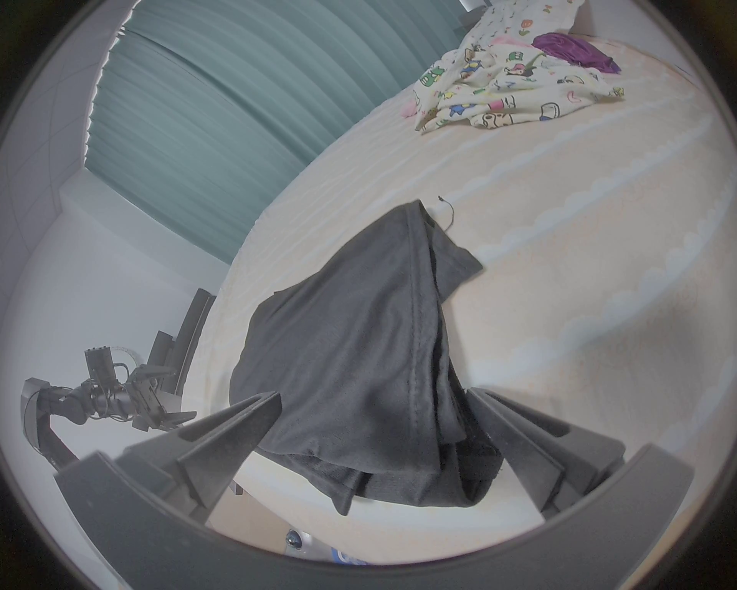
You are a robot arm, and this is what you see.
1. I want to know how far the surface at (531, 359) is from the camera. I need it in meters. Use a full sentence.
Measured from the camera, the surface at (531, 359) is 0.083 m away.
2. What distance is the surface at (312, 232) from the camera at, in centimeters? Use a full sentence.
The camera sees the surface at (312, 232) at a depth of 36.4 cm.
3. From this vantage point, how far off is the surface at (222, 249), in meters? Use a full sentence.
The depth of the surface at (222, 249) is 2.059 m.
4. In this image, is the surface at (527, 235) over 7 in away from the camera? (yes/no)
No
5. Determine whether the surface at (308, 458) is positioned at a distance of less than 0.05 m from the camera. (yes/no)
No
